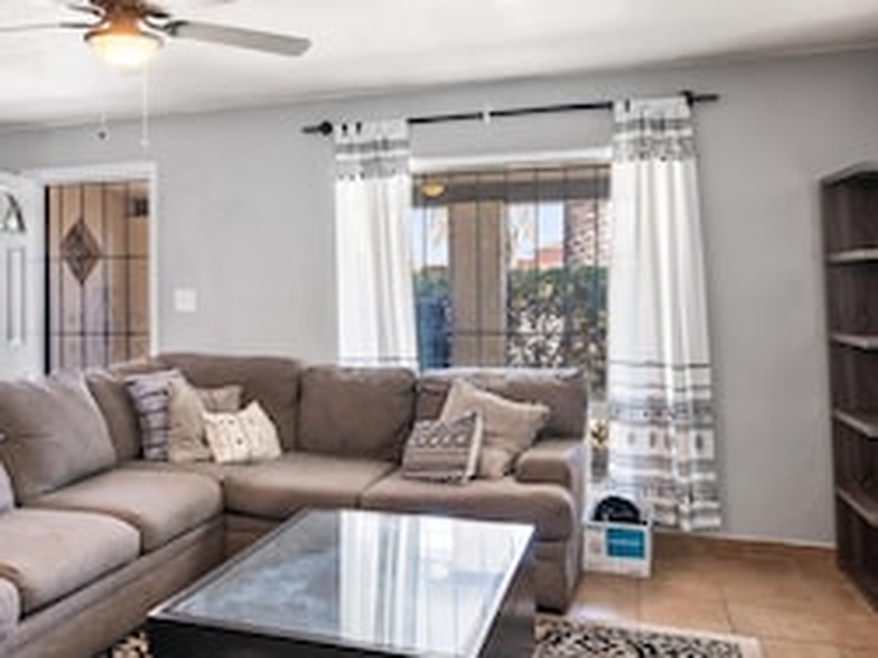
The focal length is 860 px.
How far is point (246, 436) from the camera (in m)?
4.203
